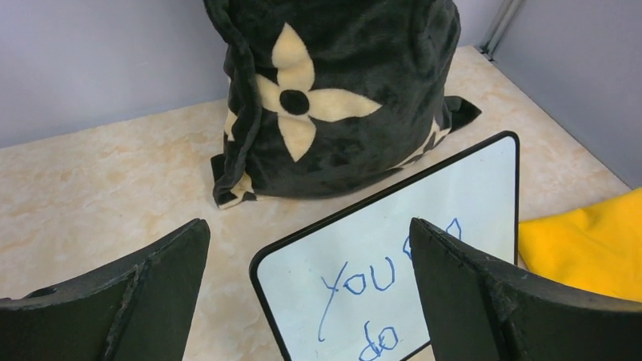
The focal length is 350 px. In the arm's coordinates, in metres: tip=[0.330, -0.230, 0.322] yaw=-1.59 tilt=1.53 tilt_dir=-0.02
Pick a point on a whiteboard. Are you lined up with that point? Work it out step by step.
Whiteboard: at (334, 278)
Going straight down, the gripper lands at: (296, 339)
Error right in the picture ≈ 0.030 m
Error up in the picture ≈ 0.042 m
Picture right, in the arm's axes = (cos(yaw), sin(yaw)) = (cos(-1.59), sin(-1.59)) = (-0.019, -1.000)
Picture up, in the arm's axes = (-sin(yaw), cos(yaw)) = (1.000, -0.019)
Move = error right × picture right + error up × picture up = 0.030 × (-0.019, -1.000) + 0.042 × (1.000, -0.019) = (0.041, -0.031) m
Goal = tip + move = (0.330, -0.230) + (0.041, -0.031) = (0.371, -0.261) m
Distance to move = √(0.041² + (-0.031)²) = 0.051 m
Lined up (within 0.02 m)? 0.051 ≥ 0.02, so no
